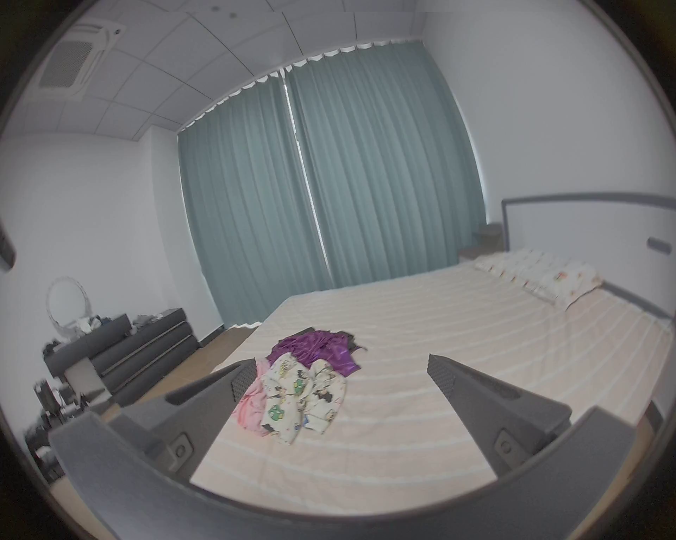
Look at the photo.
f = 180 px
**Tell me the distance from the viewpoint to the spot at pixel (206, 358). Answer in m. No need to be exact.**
about 1.59 m

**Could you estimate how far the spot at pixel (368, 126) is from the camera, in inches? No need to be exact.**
about 55 in

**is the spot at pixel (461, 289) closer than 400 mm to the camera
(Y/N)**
N

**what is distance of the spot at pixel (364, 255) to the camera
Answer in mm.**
about 1692 mm

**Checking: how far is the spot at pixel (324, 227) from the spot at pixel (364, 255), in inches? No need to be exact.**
about 18 in

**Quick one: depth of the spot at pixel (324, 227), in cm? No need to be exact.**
about 168 cm

